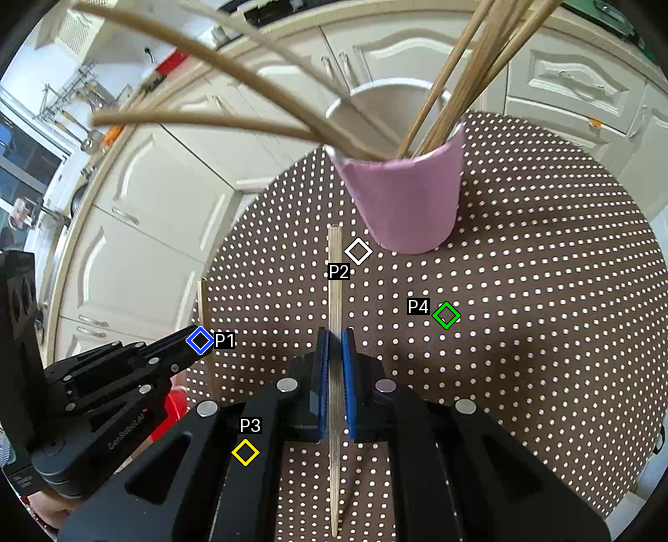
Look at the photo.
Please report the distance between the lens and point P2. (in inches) 8.5in
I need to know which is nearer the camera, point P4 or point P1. point P1
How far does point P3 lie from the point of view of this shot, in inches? 1.9in
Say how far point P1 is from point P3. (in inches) 4.6in
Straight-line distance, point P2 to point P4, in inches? 3.5in
